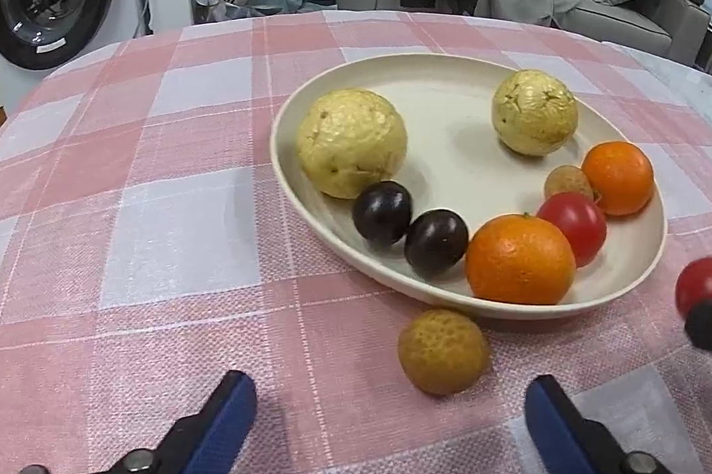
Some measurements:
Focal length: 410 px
[request] How wide is the small brown fruit, so I know how far to open the claw? Answer in a sentence.
[reply] The small brown fruit is roughly 2.7 centimeters across.
[request] How far off is the small brown fruit from whoever took this picture? Answer in a sentence.
[reply] The small brown fruit lies at roughly 11.8 centimeters from the camera.
